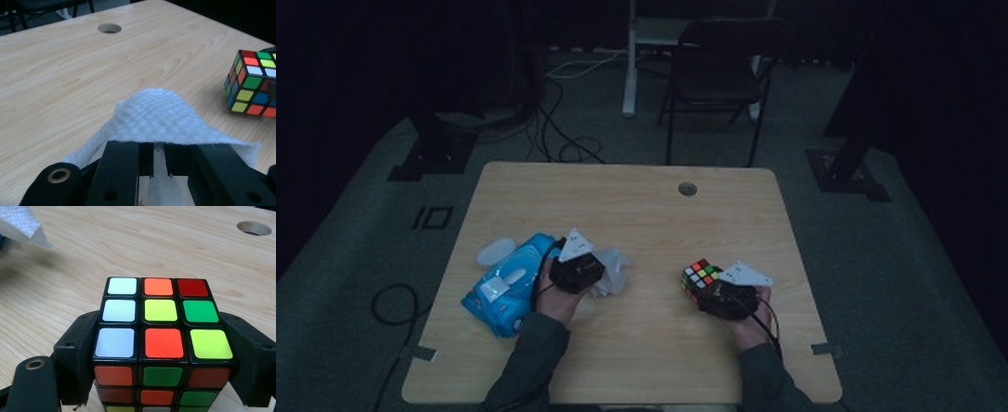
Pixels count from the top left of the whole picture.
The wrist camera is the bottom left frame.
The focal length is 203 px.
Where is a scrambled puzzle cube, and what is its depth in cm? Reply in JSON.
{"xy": [159, 345], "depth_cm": 7.0}
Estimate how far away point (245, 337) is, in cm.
6.6
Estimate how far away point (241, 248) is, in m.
0.267
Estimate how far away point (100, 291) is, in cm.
20.9
